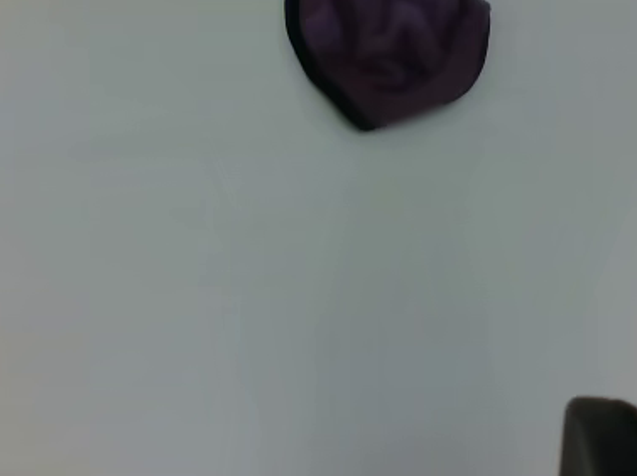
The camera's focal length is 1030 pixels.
Q1. The spot at pixel (51, 225) — depth?
A1. approximately 537 mm

Q2. distance camera the spot at pixel (5, 162)
A2. approximately 553 mm

Q3. Work out how far the rag @ (389, 21) is from the camera's viewpoint.
A3. approximately 592 mm

